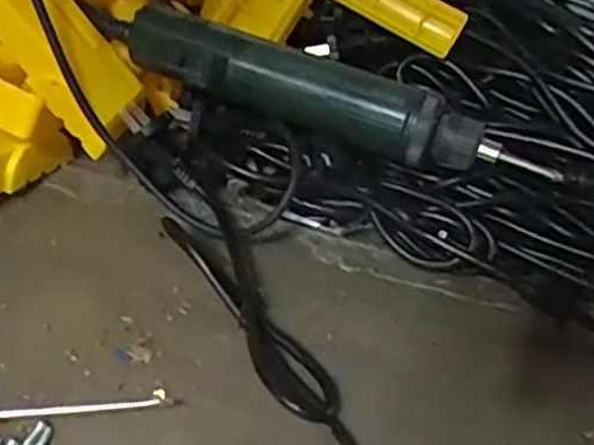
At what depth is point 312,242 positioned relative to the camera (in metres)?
0.446

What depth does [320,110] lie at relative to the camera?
16.32 inches

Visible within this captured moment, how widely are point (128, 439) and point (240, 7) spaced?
28.5cm

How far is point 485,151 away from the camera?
1.336ft

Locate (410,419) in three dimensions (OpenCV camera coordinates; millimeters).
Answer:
(53, 92, 354)

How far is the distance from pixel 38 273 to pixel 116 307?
0.051 metres

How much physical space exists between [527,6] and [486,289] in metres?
0.182

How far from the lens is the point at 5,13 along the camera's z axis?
402 mm

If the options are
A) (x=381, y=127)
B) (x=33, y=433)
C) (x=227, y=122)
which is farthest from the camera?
(x=227, y=122)

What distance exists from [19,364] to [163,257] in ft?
0.317

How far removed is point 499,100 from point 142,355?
28.0 centimetres

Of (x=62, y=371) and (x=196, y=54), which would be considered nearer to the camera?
(x=62, y=371)

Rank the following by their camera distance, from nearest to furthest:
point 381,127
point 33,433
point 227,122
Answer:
1. point 33,433
2. point 381,127
3. point 227,122

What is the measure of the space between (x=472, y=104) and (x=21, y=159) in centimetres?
28.4

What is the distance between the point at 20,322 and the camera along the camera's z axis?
1.269 feet

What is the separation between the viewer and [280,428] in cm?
34.4

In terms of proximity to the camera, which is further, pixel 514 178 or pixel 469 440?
pixel 514 178

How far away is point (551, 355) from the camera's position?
393 mm

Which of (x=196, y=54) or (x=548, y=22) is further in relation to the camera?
(x=548, y=22)

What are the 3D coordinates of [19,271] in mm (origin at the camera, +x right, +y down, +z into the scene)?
(-152, 27, 415)

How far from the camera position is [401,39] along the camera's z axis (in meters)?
0.476

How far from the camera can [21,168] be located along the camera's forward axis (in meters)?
0.447

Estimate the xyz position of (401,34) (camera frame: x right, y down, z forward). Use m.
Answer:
(0.066, -0.119, 0.473)
